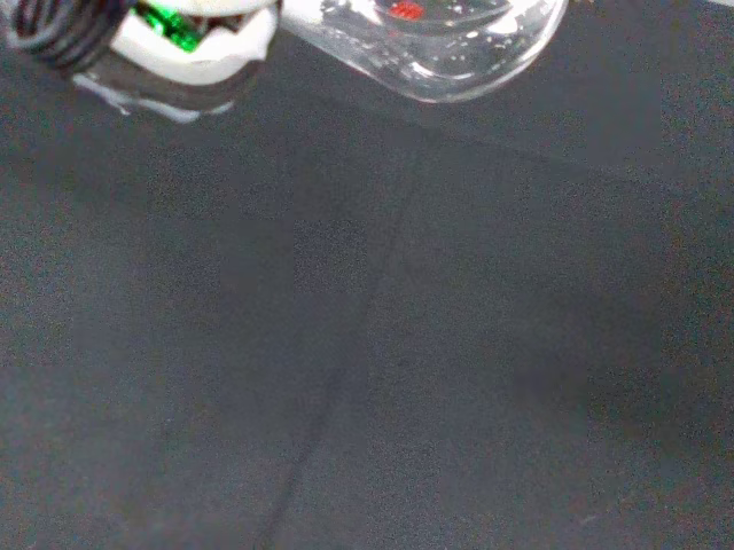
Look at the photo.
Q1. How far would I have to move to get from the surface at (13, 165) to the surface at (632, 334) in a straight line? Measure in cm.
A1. 34 cm

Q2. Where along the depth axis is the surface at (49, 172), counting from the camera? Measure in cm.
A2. 38 cm

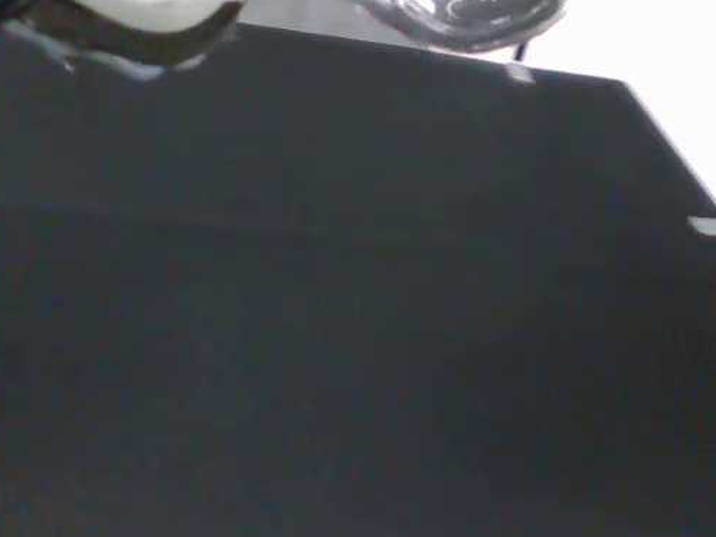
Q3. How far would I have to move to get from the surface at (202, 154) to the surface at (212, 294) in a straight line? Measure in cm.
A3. 15 cm

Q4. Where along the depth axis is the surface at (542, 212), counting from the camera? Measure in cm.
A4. 63 cm

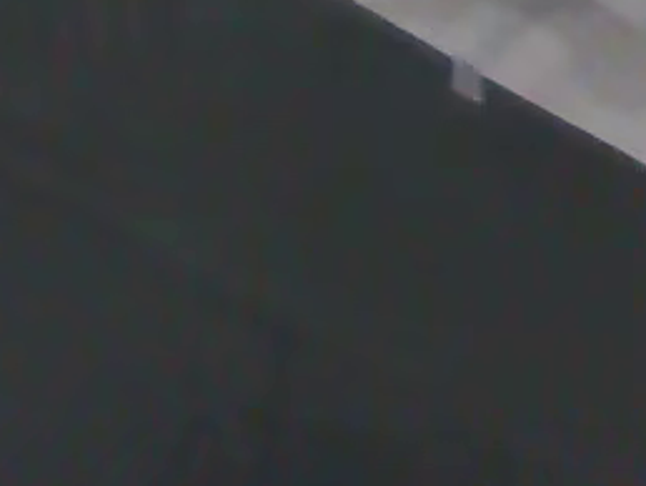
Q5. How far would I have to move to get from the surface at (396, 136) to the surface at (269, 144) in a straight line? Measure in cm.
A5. 9 cm

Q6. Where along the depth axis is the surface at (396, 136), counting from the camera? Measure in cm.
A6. 75 cm

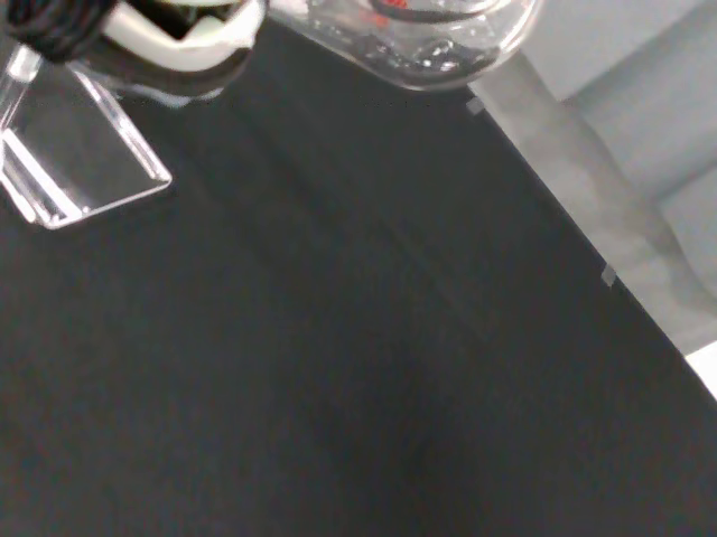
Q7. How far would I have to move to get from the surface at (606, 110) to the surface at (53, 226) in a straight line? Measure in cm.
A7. 100 cm

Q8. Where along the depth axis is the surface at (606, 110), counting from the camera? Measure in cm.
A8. 116 cm

